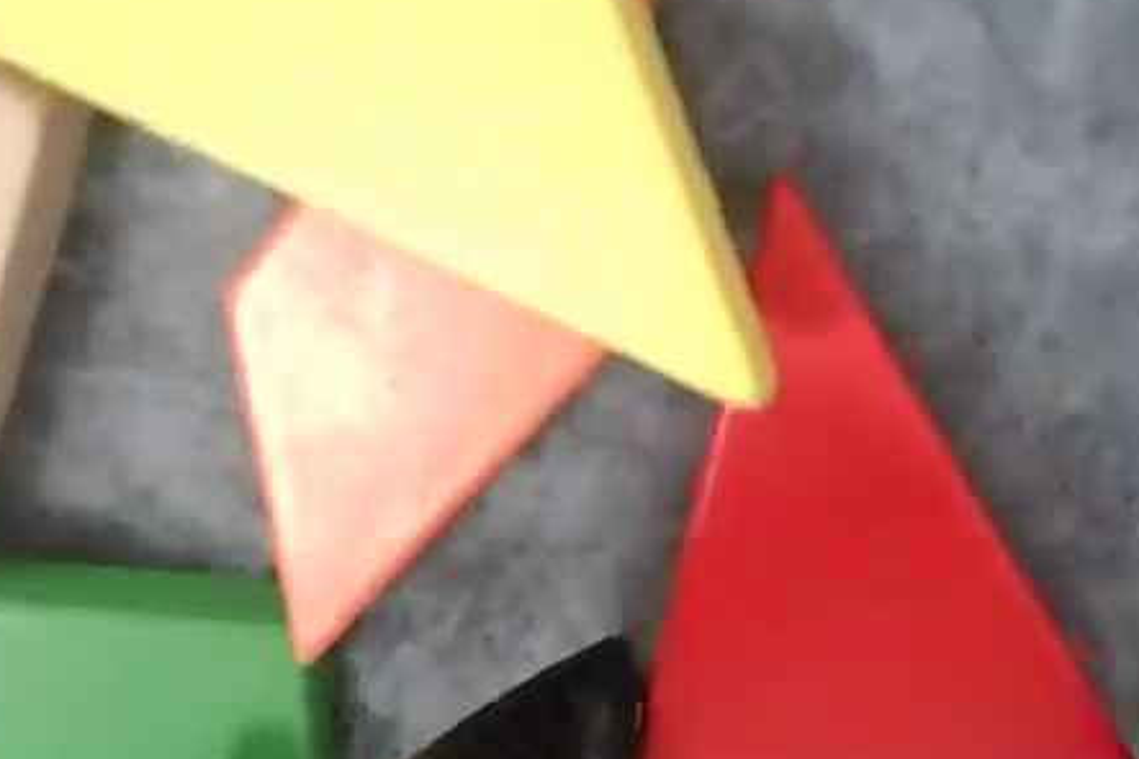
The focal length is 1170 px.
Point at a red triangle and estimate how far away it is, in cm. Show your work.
Pixel: (872, 629)
Opposite edges: (668, 603), (1098, 695)
Size in the image = sqrt((1098 - 668)**2 + (695 - 603)**2) = 440 px
Actual size ~ 4.1 cm
Distance from the camera = focal length * actual size / size in the image = 1170 * 4.1 / 440 = 10.9 cm
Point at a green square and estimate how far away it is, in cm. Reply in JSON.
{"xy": [98, 703], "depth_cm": 11.4}
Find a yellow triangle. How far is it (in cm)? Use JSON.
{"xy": [371, 88], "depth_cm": 7.7}
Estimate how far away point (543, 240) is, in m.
0.079
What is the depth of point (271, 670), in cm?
11.2
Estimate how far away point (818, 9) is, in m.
0.089
